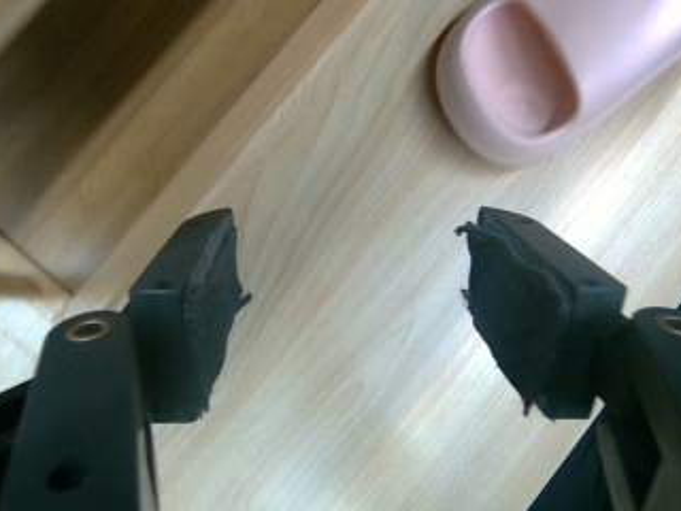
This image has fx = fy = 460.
(1) Can you tell how far the surface at 284,67 is from the camera? Reply in plain English.
Solution: The surface at 284,67 appears at a camera distance of 0.298m.
(2) What distance separates the surface at 186,67 from the camera? Reply in plain English.
Solution: Relative to the camera, the surface at 186,67 sits at a depth of 0.295m.
(3) Looking at this photo, what's the depth of the surface at 624,137? Reply in plain English.
Solution: The estimated depth of the surface at 624,137 from the camera is 0.305m.
